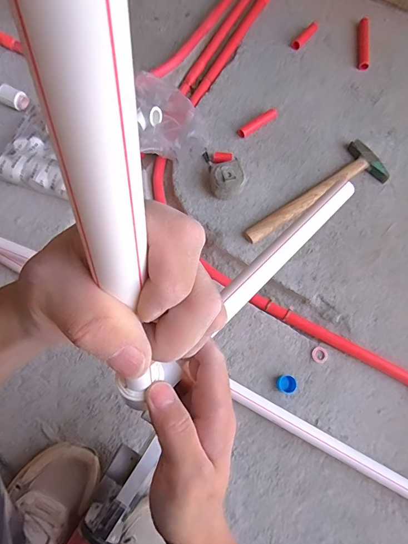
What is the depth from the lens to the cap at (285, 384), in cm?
58.8
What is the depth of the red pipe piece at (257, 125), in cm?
73.3
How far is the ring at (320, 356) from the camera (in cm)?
60.5
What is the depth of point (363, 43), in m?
0.788
